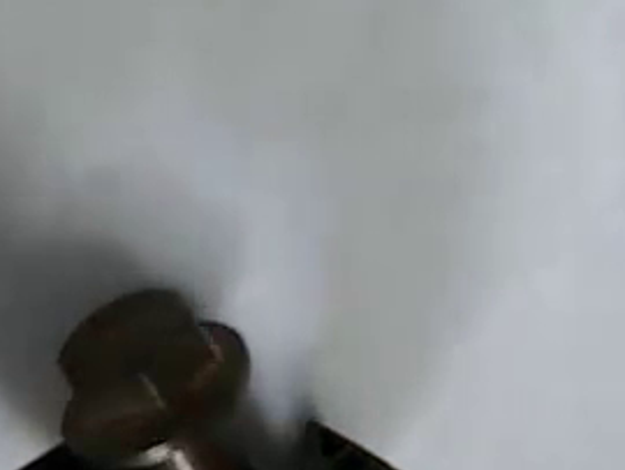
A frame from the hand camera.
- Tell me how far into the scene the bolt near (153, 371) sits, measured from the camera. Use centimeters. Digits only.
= 10.4
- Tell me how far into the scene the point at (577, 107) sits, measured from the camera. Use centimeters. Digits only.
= 10.6
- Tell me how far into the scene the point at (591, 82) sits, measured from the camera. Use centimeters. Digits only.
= 10.5
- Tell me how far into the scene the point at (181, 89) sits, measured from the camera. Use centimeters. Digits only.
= 10.0
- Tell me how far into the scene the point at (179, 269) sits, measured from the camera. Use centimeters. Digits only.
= 10.7
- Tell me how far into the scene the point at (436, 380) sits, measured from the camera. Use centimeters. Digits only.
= 11.6
